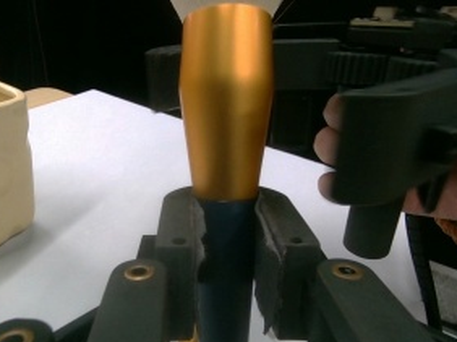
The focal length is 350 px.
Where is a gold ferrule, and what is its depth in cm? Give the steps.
Position in the image: (226, 62)
Edges: (182, 102), (271, 102)
Span in the image = 271 - 182 = 89 px
Actual span ≈ 2.0 cm
Depth = focal length · actual span / span in the image = 350 · 2.0 / 89 = 7.9 cm
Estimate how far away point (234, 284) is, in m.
0.087
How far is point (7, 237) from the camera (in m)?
0.260
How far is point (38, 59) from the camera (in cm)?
110.1
